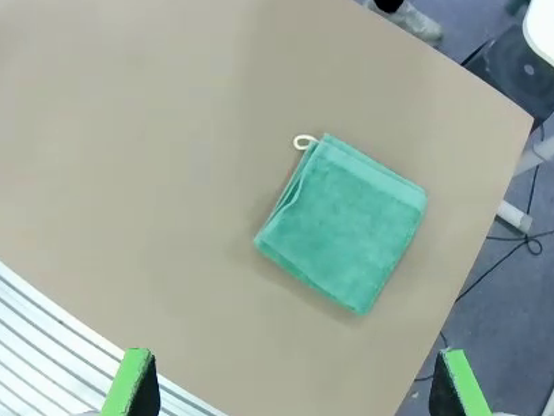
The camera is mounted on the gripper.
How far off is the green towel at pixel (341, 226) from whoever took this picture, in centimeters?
around 60.7cm

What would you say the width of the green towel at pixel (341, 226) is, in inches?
around 6.5in

